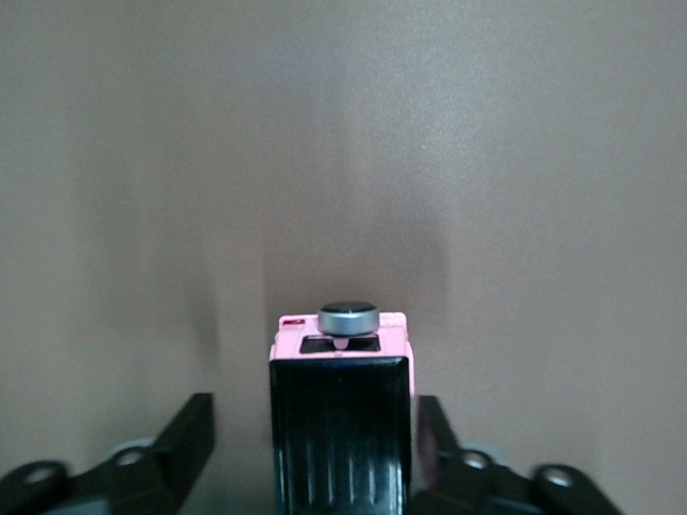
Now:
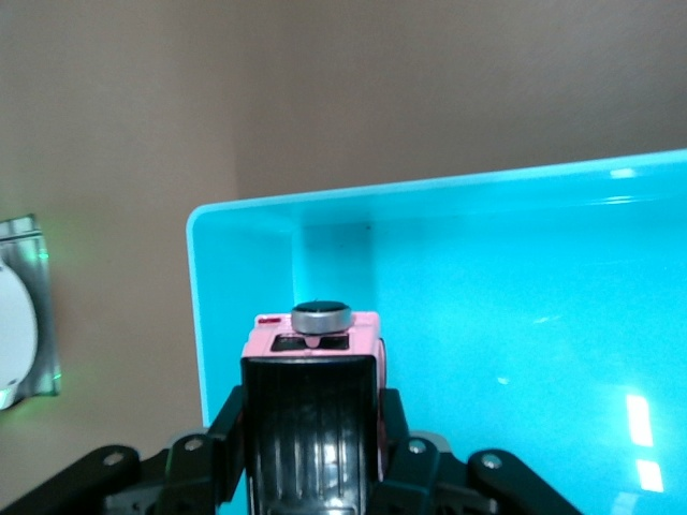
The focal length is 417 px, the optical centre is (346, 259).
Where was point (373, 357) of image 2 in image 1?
moved
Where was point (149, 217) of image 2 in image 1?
out of view
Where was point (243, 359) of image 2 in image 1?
moved
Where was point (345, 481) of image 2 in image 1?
moved
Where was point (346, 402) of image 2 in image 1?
moved
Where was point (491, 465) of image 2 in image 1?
on the gripper
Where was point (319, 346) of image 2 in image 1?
moved
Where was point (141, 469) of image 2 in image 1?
on the gripper
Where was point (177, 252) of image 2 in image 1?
out of view
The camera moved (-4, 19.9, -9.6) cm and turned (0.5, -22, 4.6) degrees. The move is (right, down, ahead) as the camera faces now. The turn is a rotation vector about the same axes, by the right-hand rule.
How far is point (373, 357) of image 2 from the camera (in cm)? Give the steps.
Match in image 1: it moved, so can't triangulate
Depth ≈ 13.6 cm
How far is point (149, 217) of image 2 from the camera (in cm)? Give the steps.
Match in image 1: out of view, so can't triangulate
Depth ≈ 37.9 cm
